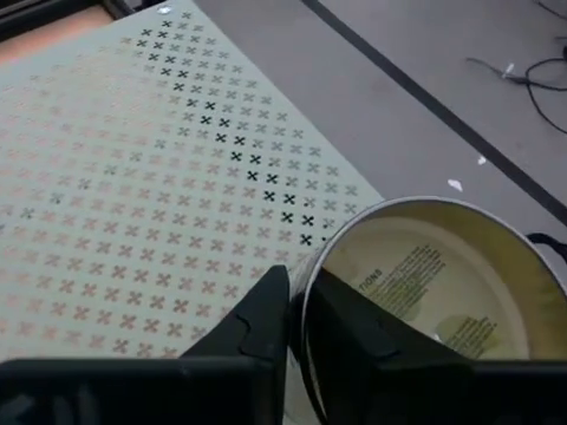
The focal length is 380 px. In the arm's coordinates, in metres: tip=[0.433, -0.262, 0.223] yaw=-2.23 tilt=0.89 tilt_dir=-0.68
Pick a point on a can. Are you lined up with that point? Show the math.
Can: at (424, 253)
Where the gripper would land if lowered straight down: (277, 339)
Offset right in the picture ≈ 0.041 m
Offset up in the picture ≈ 0.010 m
Picture right, in the arm's axes = (cos(yaw), sin(yaw)) = (cos(-2.23), sin(-2.23)) = (-0.612, -0.790)
Picture up, in the arm's axes = (-sin(yaw), cos(yaw)) = (0.790, -0.612)
Move = offset right * picture right + offset up * picture up = 0.041 * (-0.612, -0.790) + 0.010 * (0.790, -0.612) = (-0.017, -0.039) m
Target = tip + move = (0.433, -0.262) + (-0.017, -0.039) = (0.416, -0.301) m
Length of the move = sqrt((-0.017)^2 + (-0.039)^2) = 0.043 m
Lined up (within 0.02 m)? 0.043 >= 0.02, so no
